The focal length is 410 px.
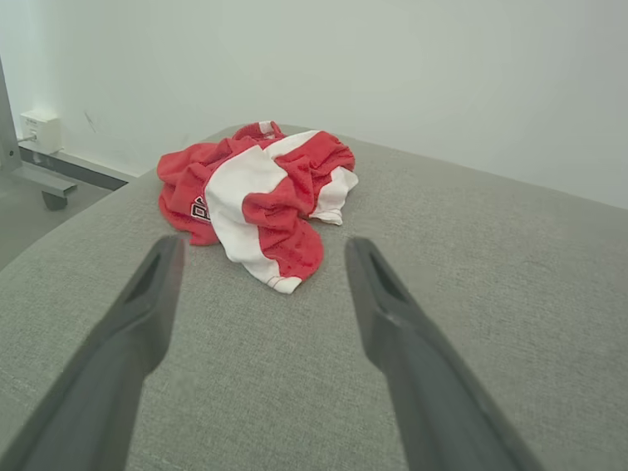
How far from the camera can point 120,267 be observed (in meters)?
0.276

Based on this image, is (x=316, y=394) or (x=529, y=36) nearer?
(x=316, y=394)

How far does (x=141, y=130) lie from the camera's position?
865mm

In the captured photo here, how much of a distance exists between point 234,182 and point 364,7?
52.5cm

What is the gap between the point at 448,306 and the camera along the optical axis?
0.286m

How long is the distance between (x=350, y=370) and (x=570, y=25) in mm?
633

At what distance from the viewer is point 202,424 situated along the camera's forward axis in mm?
202

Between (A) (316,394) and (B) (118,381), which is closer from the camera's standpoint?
(B) (118,381)

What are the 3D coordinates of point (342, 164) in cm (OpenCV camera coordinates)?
(2.5, -6.4, 36.7)

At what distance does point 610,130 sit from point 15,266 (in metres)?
0.798

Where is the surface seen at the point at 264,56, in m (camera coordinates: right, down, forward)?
(-0.090, -0.333, 0.731)

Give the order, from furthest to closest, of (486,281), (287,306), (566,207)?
(566,207) → (486,281) → (287,306)

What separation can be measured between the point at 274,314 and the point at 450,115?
1.866 feet

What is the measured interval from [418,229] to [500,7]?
1.519 feet

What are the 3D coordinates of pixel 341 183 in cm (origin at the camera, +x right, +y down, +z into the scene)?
(2.3, -4.4, 34.9)

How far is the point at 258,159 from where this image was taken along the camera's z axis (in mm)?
298

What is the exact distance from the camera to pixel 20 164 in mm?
861

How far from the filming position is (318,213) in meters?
0.338

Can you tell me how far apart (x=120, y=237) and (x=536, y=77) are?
2.127ft

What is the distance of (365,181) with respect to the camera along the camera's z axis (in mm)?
424

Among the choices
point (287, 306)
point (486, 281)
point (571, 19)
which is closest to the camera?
point (287, 306)

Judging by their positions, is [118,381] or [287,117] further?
[287,117]

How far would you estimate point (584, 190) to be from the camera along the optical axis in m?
0.707
